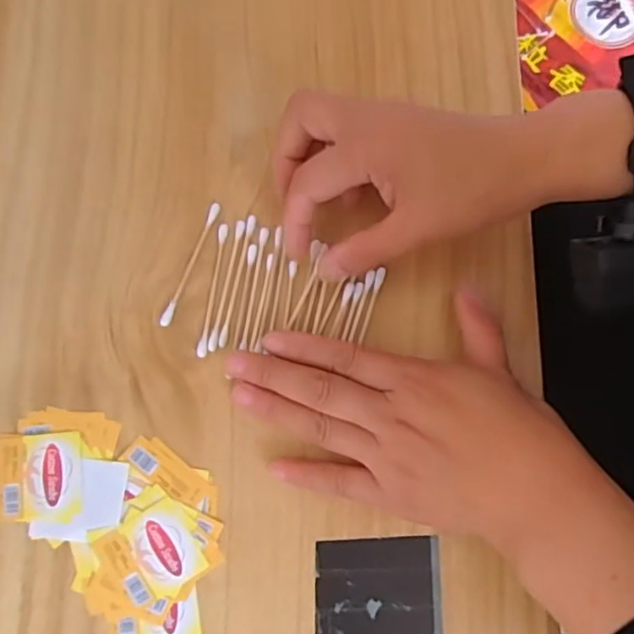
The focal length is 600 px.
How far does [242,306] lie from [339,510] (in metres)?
0.115

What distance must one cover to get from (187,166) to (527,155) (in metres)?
0.179

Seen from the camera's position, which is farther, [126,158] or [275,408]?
[126,158]

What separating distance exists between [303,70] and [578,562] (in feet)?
0.929

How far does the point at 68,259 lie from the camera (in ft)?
1.048

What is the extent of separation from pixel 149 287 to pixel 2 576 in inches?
6.20

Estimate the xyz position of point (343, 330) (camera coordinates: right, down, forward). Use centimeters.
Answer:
(1.4, 0.7, 31.6)

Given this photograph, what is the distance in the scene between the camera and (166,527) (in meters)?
0.293

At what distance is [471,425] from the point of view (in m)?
0.265

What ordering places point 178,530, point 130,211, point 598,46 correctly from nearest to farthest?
point 178,530 → point 130,211 → point 598,46

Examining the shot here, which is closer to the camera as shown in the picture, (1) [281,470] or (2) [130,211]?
(1) [281,470]

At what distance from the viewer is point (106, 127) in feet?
1.107

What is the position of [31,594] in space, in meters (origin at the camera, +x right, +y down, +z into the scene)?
(-0.138, 0.135, 0.291)

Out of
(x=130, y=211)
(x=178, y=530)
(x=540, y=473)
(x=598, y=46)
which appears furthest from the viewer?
(x=598, y=46)

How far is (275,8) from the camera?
0.355m

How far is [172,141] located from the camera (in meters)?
0.336

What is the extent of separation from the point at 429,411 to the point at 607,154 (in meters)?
0.132

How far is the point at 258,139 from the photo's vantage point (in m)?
0.334

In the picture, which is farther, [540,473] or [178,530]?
[178,530]

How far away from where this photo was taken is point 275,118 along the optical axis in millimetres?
338

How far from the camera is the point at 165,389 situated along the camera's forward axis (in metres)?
0.309

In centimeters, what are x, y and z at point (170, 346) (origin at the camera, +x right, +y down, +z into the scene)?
(-7.6, 1.5, 31.3)

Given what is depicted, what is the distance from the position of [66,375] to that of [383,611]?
19.8cm
